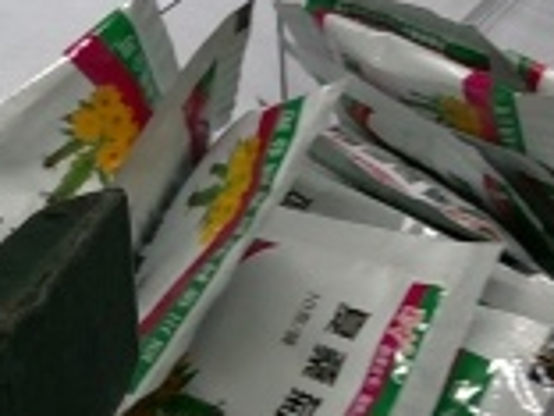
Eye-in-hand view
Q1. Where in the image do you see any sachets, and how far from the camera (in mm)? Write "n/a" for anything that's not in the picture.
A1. (332,389), 136mm

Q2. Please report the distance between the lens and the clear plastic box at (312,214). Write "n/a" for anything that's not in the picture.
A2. n/a

